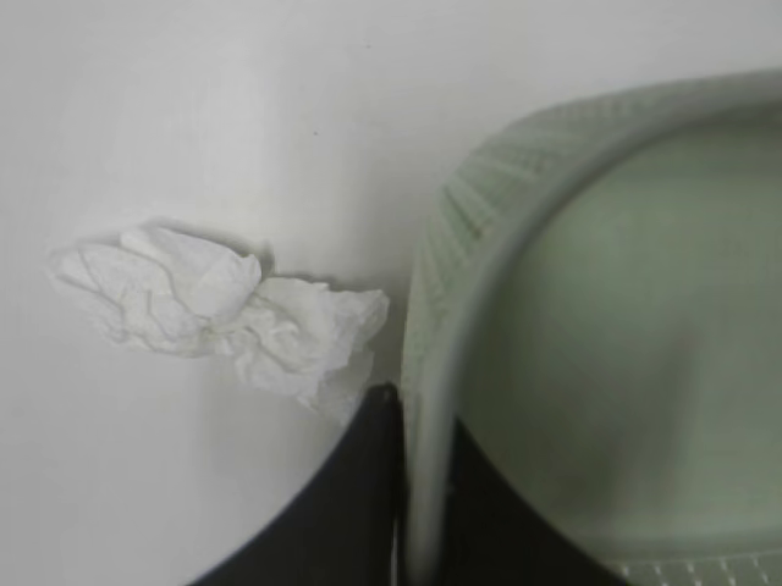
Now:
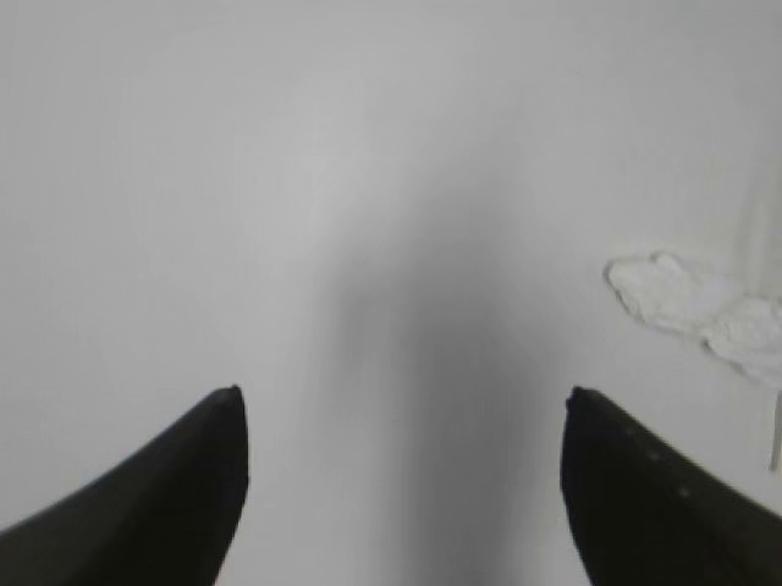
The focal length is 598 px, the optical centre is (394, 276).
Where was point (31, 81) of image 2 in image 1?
out of view
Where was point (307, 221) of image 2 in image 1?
out of view
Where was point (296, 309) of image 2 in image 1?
out of view
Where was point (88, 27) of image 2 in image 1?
out of view
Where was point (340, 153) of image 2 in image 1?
out of view
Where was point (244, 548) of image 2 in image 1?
out of view
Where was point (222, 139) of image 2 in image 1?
out of view
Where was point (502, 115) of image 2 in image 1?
out of view
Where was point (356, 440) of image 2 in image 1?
out of view
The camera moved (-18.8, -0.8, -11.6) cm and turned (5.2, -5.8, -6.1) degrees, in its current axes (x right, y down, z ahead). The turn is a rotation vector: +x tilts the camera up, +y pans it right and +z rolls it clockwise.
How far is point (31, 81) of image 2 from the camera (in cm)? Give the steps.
Match in image 1: out of view, so can't triangulate
Depth by eye: about 30.0 cm
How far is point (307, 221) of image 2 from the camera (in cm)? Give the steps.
Match in image 1: out of view, so can't triangulate
Depth by eye: about 30.7 cm
